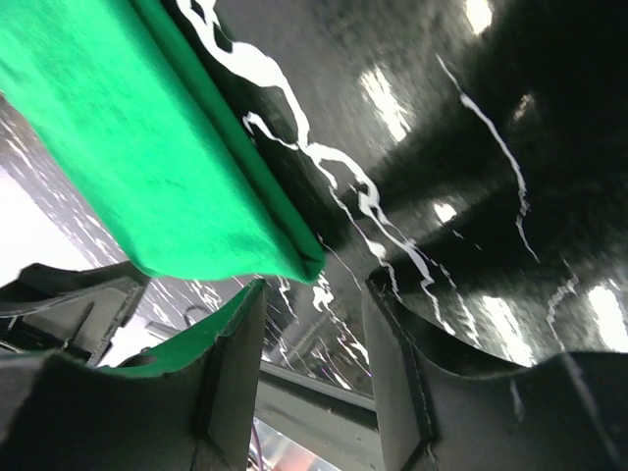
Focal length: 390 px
In camera coordinates, the point at (15,257) has a depth of six hundred seventy-five millimetres.
Seen from the camera, the point at (169,257) lies at a depth of two hundred forty-nine millimetres.
Comparing the point at (372,98) with the point at (211,178), the nearer to the camera is the point at (372,98).
In camera coordinates, the point at (281,50) has a depth of one hundred five millimetres.
The point at (160,182) is at a depth of one hundred eighty-four millimetres.
From the point at (211,178) to the point at (562,334) it is one hundred twenty-four millimetres.
The vector from the point at (15,257) to the point at (169,257) has a length of six hundred fourteen millimetres.
The estimated depth of the point at (562,334) from the camera is one hundred three millimetres.
